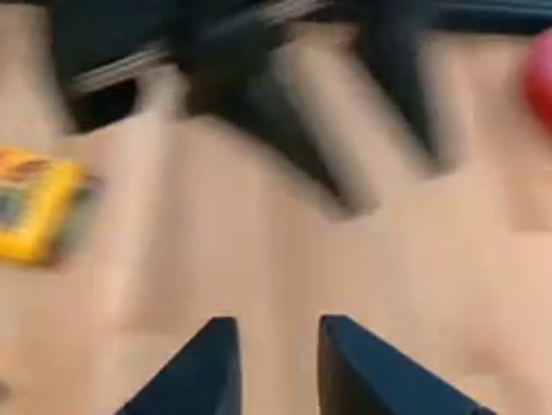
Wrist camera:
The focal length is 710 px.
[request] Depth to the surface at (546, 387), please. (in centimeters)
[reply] It's roughly 36.2 centimeters from the lens.
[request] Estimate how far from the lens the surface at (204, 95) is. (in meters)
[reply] It's 0.249 meters away.
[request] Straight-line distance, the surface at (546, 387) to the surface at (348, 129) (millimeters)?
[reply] ~201 millimeters
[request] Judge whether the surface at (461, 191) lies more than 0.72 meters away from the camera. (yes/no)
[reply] No
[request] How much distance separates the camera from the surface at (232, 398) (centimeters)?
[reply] Looks like 8.1 centimeters.
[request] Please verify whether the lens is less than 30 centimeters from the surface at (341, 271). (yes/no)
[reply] No
